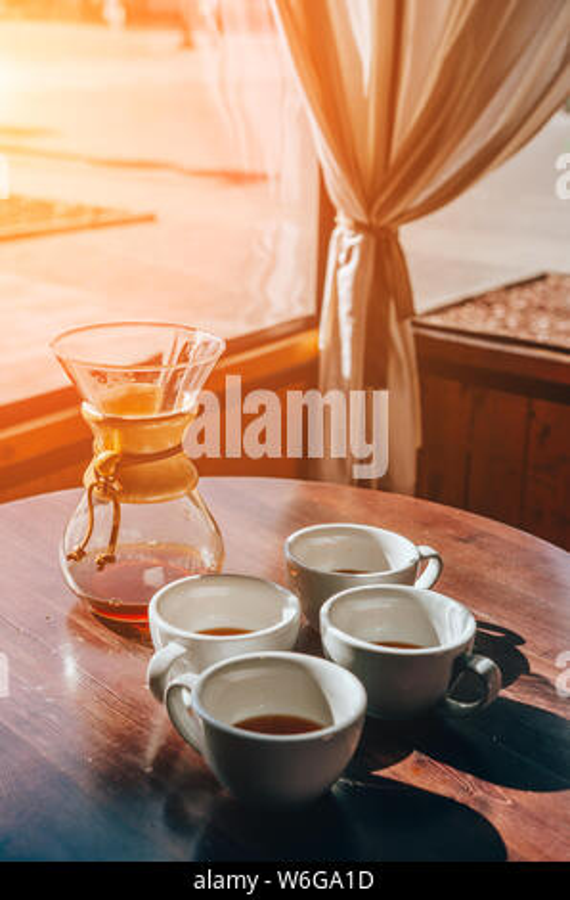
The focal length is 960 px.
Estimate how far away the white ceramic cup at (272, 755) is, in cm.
73.6
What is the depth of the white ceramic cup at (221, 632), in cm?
90.6
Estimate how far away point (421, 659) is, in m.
0.813
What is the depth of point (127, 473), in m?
0.997
